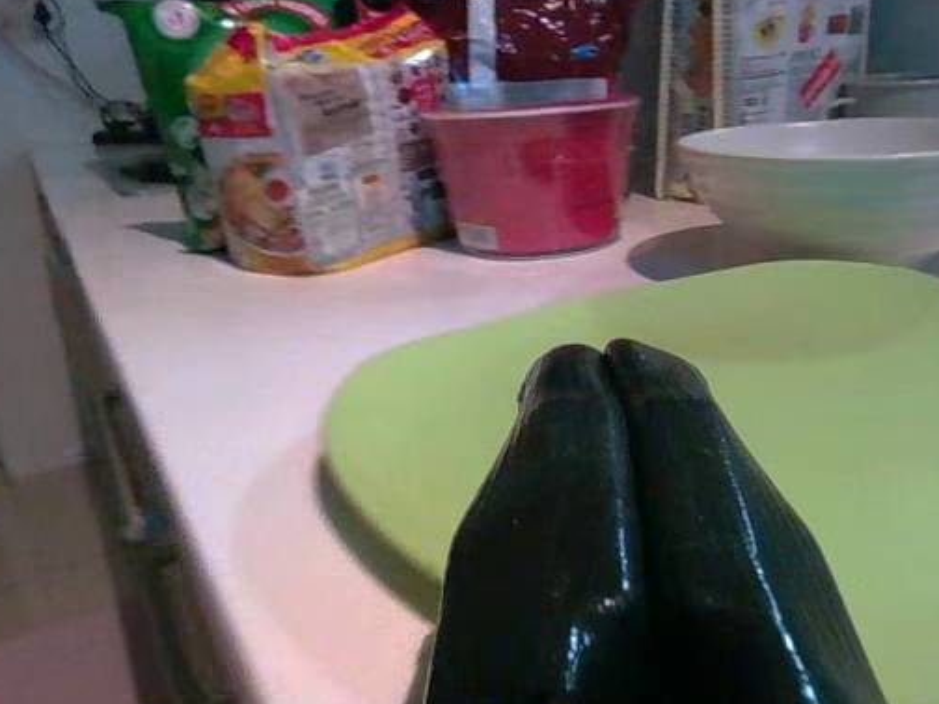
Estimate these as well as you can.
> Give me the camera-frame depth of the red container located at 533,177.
About 430 millimeters.
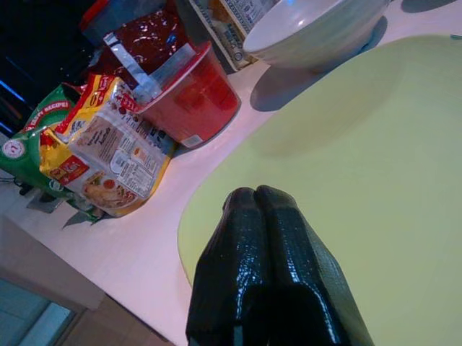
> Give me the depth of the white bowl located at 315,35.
About 244 millimeters.
